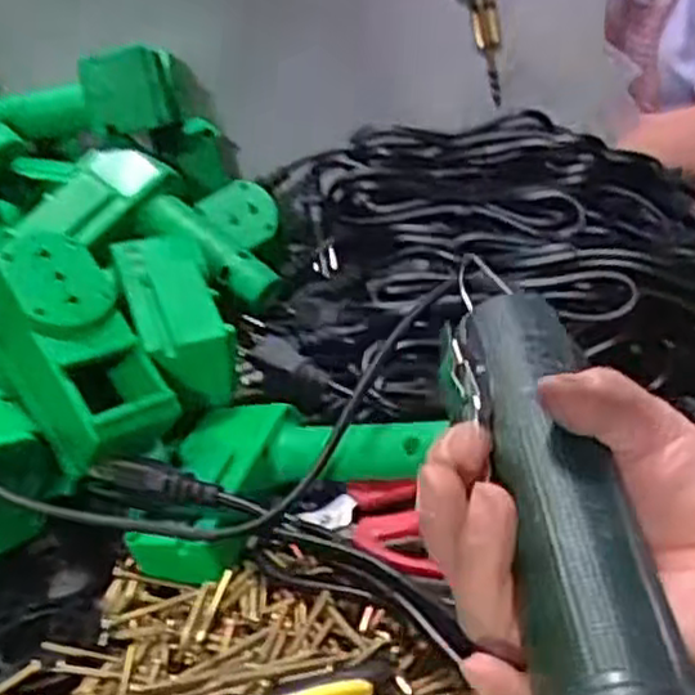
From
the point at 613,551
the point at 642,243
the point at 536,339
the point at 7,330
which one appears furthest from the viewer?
the point at 642,243

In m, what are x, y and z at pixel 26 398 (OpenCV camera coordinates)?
(-0.162, 0.026, 0.432)

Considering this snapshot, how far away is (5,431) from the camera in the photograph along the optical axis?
42.4 centimetres

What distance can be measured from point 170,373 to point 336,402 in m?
0.100

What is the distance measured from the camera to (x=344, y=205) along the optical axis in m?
0.606

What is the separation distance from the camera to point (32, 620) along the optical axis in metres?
0.375

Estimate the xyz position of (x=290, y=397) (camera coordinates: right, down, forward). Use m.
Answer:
(-0.034, 0.029, 0.506)

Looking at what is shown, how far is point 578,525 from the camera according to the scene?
0.244m

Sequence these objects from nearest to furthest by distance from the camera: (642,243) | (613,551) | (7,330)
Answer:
1. (613,551)
2. (7,330)
3. (642,243)

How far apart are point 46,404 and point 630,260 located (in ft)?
1.141

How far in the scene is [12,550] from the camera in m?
0.442

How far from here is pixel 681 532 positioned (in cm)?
27.9

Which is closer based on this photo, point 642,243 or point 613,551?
point 613,551

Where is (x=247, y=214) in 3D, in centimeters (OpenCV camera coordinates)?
(-6.9, -8.9, 60.0)

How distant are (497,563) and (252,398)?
0.290 m

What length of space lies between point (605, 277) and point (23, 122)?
432 mm

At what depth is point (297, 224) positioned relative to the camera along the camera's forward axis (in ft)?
2.201

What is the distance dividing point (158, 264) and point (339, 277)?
0.146 metres

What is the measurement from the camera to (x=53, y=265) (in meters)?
0.433

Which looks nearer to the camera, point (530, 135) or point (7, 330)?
point (7, 330)

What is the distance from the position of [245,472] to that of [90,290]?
0.120 metres

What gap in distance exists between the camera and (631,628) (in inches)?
8.68
